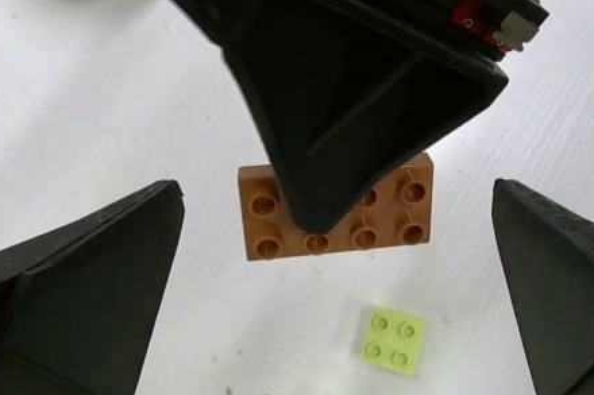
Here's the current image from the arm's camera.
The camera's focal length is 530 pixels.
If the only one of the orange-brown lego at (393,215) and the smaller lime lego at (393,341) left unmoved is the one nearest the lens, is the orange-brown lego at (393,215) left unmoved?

yes

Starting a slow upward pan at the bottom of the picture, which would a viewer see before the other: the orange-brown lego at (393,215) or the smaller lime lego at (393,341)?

the smaller lime lego

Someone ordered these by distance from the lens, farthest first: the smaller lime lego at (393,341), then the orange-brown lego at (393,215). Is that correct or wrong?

correct

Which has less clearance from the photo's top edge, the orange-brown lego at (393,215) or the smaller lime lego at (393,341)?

the orange-brown lego

